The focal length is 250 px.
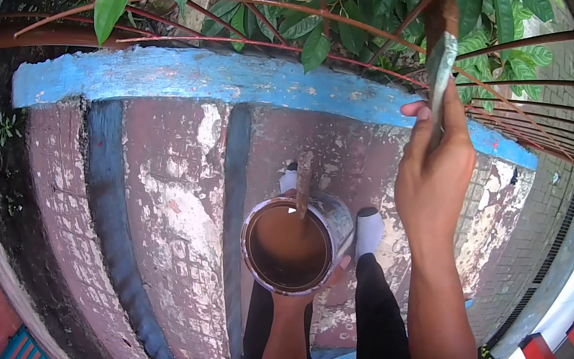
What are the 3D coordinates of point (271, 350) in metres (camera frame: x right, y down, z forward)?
(-0.033, 0.261, 0.315)

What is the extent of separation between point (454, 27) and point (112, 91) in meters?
0.68

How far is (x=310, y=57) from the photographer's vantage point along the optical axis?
0.41m

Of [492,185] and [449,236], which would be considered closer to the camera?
[449,236]

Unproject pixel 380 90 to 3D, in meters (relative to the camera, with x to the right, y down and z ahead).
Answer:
(0.274, -0.274, 0.676)

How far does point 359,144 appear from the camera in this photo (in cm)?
73.5

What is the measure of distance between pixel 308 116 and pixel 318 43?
14.66 inches

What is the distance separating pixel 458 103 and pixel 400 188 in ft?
0.33

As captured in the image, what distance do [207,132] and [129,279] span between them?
63.0 cm

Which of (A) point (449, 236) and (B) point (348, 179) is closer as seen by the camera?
(A) point (449, 236)

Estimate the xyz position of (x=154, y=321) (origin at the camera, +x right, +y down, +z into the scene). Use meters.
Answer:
(-0.631, 0.623, 0.870)

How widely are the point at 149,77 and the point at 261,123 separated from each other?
1.247 ft

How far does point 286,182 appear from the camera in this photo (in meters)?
0.78

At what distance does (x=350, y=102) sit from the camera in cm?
66.8

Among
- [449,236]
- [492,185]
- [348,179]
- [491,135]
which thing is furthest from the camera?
[492,185]

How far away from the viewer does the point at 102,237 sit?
0.58m

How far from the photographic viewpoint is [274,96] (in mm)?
613

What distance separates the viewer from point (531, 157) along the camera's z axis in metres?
1.14

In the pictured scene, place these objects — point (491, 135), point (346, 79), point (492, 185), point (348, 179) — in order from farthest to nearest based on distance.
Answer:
point (492, 185) > point (491, 135) > point (348, 179) > point (346, 79)

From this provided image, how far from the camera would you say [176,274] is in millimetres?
758

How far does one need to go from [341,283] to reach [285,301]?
2.887 ft

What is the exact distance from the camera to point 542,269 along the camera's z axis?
1.59 m

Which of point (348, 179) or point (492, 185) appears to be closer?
point (348, 179)
